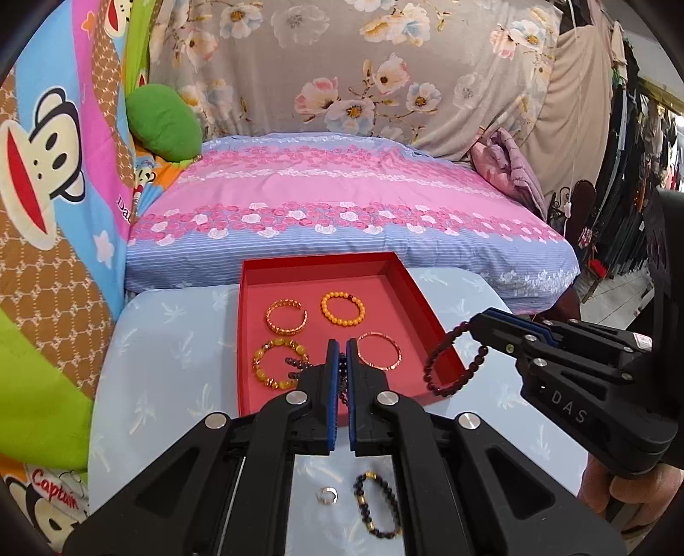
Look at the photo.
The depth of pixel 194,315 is 33.5 centimeters.
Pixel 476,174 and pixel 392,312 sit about 105.7 centimeters from each other.
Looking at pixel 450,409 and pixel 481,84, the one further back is pixel 481,84.
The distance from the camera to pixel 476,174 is 108.3 centimeters.
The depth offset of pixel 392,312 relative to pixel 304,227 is -9.4 centimeters.
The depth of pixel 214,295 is 37.0 centimeters.
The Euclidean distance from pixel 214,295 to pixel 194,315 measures 4.8 centimeters.
